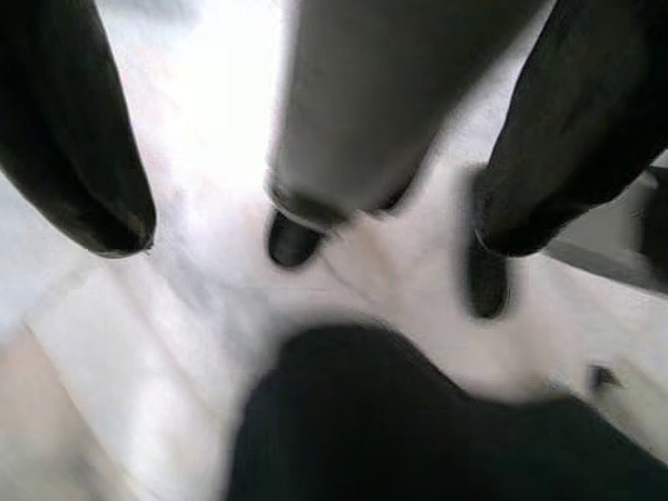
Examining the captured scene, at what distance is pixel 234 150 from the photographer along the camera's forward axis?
61.3 cm

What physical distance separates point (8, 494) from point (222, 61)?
0.575 metres

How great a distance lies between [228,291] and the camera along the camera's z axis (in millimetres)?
585

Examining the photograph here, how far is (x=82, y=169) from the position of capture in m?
0.068

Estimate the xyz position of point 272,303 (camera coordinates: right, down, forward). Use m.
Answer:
(-0.074, 0.064, 0.589)

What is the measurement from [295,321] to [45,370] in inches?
11.69

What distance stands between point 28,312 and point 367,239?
1.360 ft

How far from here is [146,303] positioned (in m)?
0.572

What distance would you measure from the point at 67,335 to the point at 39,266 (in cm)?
8.9

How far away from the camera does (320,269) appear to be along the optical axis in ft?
1.977

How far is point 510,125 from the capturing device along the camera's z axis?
0.320 feet

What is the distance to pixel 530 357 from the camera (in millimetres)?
612

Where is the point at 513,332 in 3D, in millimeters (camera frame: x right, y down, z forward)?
(221, 102, 617)

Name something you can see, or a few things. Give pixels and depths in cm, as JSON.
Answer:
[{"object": "pale marble floor", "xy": [57, 382], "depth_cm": 54.8}]

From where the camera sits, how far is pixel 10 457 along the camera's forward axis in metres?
0.533
